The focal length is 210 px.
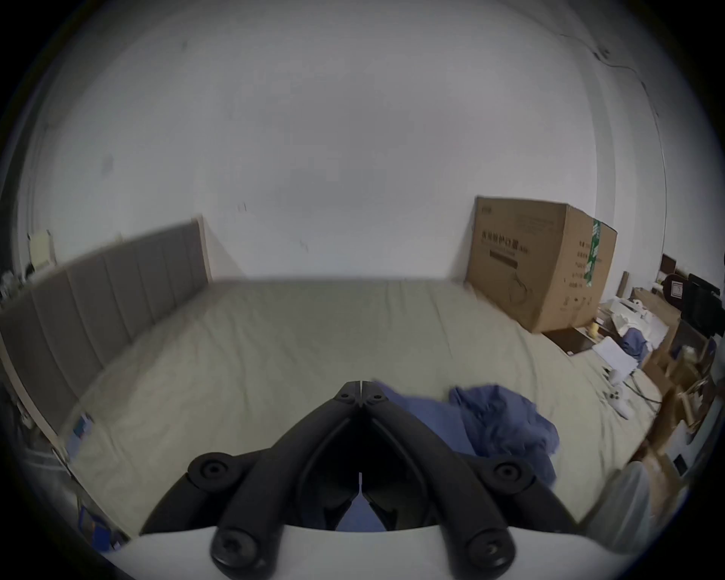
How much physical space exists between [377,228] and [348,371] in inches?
30.22

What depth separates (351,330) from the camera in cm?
65.1

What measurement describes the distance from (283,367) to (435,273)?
96.8 centimetres

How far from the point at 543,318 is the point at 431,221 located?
0.719 metres

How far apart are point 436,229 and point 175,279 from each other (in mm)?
1316

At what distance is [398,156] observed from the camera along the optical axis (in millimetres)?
918

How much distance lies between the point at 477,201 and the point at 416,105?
614 millimetres

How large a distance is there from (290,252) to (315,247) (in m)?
0.135

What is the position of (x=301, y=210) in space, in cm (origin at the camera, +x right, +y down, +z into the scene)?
(-30.1, -39.7, 98.8)

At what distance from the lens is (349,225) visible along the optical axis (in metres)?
1.038

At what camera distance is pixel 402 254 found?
3.670 ft

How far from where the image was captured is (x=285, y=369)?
0.477 meters

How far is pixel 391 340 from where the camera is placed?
0.615m

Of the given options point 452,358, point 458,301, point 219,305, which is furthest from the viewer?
point 458,301

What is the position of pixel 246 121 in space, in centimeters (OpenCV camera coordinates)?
(-59.4, -86.5, 76.5)

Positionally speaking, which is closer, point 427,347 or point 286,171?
point 427,347

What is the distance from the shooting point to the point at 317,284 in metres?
1.001

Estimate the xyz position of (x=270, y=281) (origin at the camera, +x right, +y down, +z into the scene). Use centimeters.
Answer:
(-47.5, -5.0, 104.1)

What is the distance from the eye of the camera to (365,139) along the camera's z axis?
0.873m

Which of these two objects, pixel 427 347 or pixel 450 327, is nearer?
pixel 427 347

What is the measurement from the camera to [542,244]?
59.2 cm

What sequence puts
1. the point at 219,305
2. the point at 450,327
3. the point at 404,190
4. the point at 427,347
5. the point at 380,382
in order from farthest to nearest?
the point at 404,190, the point at 219,305, the point at 450,327, the point at 427,347, the point at 380,382

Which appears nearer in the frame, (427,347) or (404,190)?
(427,347)
